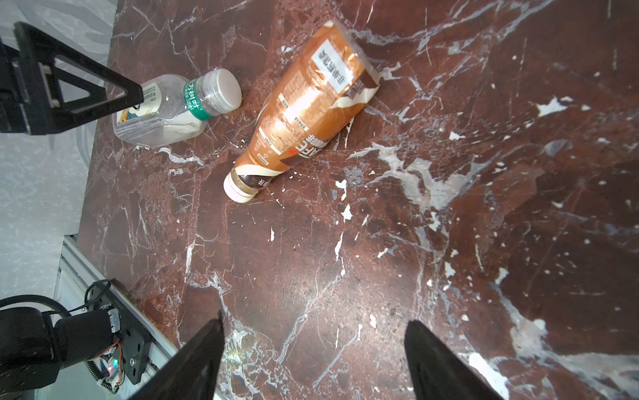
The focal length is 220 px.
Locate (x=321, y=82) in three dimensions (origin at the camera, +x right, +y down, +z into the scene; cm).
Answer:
(0.6, -7.1, 14.3)

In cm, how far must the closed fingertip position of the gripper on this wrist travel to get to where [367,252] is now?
10.1

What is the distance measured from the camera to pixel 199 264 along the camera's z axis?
0.284 metres

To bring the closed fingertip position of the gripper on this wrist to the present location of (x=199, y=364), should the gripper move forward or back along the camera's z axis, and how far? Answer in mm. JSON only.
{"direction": "back", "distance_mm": 20}

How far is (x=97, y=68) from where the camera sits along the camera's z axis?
0.607 feet

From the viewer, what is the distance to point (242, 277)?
24.7 centimetres

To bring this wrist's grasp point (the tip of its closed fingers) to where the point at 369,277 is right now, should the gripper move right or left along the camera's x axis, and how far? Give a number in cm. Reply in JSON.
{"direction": "right", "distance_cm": 4.8}

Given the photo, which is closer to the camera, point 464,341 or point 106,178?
point 464,341

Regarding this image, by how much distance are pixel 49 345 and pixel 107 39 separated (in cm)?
59.1

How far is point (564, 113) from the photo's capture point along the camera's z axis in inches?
5.19

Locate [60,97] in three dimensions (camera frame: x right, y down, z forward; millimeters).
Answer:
(-189, -74, 169)

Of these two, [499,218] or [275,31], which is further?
[275,31]

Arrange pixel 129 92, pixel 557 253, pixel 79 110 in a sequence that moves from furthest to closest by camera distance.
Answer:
1. pixel 129 92
2. pixel 79 110
3. pixel 557 253

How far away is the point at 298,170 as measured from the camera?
8.68 inches

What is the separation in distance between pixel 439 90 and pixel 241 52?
22.8 centimetres

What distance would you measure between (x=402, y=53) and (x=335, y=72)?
7.8cm

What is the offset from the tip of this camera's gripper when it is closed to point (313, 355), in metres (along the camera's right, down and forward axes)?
(0.002, 0.078, 0.106)

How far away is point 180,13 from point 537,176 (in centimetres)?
47.1

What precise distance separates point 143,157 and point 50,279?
1.461 ft

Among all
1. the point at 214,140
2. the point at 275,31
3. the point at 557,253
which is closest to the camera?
the point at 557,253

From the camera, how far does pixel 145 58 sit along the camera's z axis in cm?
39.0

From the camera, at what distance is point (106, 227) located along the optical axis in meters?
0.423

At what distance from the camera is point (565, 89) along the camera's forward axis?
13.2cm

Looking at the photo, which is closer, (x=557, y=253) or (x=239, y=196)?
(x=557, y=253)

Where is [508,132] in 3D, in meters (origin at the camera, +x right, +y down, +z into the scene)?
(0.127, -0.042, 0.144)

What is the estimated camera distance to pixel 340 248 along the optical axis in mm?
194

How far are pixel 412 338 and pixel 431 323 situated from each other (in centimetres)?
9.0
